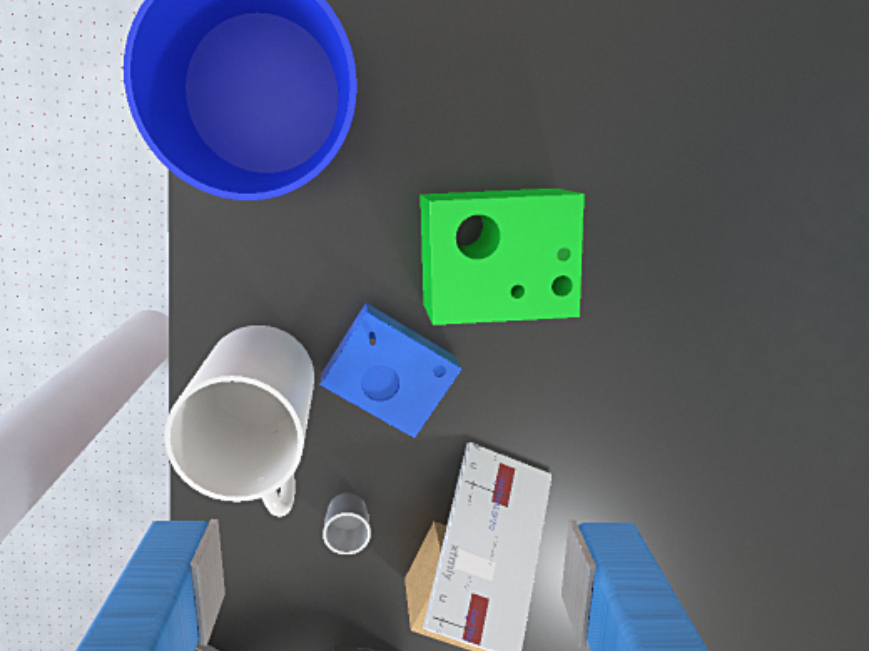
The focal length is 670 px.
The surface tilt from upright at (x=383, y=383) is 90 degrees.
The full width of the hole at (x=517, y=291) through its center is 0.9 centimetres.
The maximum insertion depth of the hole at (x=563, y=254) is 0.5 centimetres.
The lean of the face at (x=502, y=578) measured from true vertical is 49 degrees.
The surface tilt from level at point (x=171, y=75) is 84 degrees.
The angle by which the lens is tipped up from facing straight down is 16 degrees.
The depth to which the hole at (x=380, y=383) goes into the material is 0.5 centimetres.
